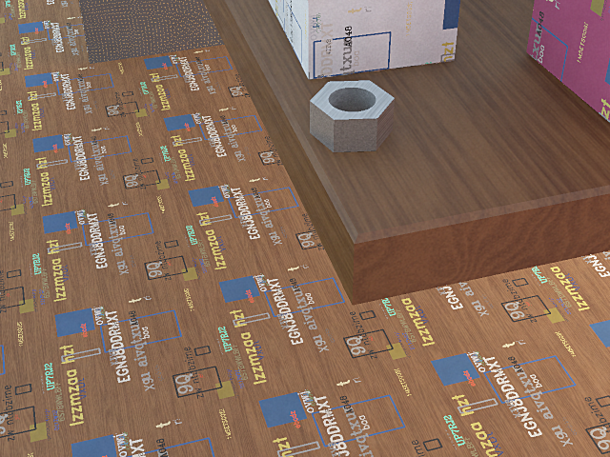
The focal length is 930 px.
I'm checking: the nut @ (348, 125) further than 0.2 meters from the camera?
Yes
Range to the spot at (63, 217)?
1.78 meters
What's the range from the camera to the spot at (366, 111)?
0.32 meters
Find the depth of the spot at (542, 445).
1.35 meters
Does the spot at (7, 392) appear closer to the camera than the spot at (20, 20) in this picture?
Yes
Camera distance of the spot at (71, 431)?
1.38 meters
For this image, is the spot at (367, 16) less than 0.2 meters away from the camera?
No
